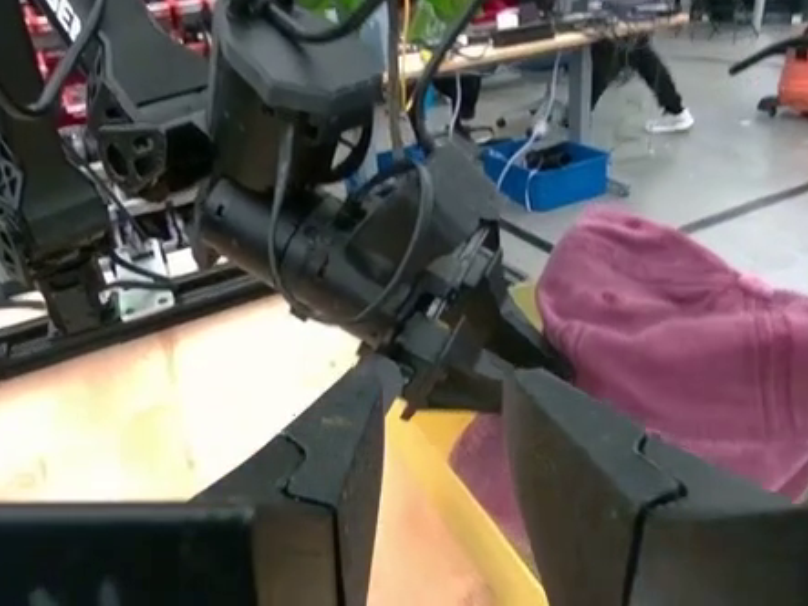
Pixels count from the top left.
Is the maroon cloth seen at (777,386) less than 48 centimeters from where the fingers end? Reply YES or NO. YES
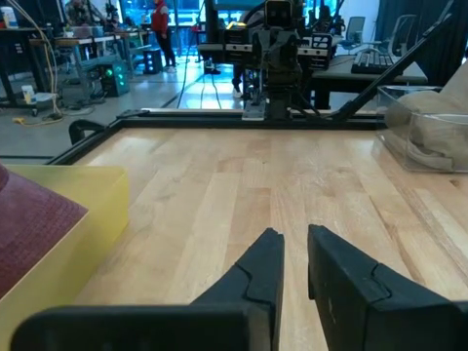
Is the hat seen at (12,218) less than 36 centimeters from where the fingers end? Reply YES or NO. YES
